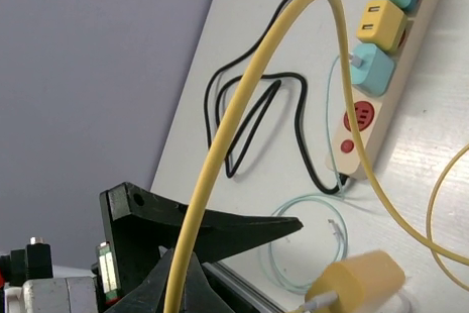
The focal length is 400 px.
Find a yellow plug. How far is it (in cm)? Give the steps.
Position in the image: (382, 25)
Edges: (375, 44), (392, 3)
Apparent size = sqrt((392 - 375)^2 + (44 - 3)^2) = 44 px
Physical size ≈ 4.2 cm
Depth = focal length * physical size / apparent size = 400 * 4.2 / 44 = 38.2 cm
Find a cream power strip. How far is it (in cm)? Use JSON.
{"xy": [375, 111], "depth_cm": 43.7}
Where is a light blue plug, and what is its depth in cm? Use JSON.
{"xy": [373, 74], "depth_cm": 41.0}
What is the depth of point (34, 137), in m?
0.71
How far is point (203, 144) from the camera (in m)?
0.73
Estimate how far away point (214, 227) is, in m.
0.23
